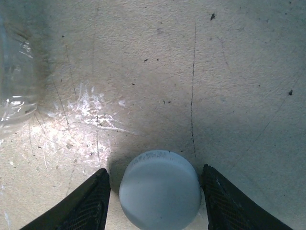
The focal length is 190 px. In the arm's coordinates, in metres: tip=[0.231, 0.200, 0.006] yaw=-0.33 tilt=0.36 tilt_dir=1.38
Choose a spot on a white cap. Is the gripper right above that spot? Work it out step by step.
White cap: pixel (159, 189)
Where the gripper would land: (155, 177)
Error right in the picture ≈ 0.003 m
Error up in the picture ≈ -0.001 m
Picture right, in the arm's axes = (cos(yaw), sin(yaw)) = (cos(-0.33), sin(-0.33)) = (0.946, -0.324)
Picture up, in the arm's axes = (-sin(yaw), cos(yaw)) = (0.324, 0.946)
Move = error right * picture right + error up * picture up = 0.003 * (0.946, -0.324) + (-0.001) * (0.324, 0.946) = (0.003, -0.002) m
Goal = tip + move = (0.231, 0.200) + (0.003, -0.002) = (0.234, 0.198) m
Length of the move = sqrt(0.003^2 + (-0.002)^2) = 0.004 m
Lined up (within 0.02 m)? 0.004 < 0.02, so yes
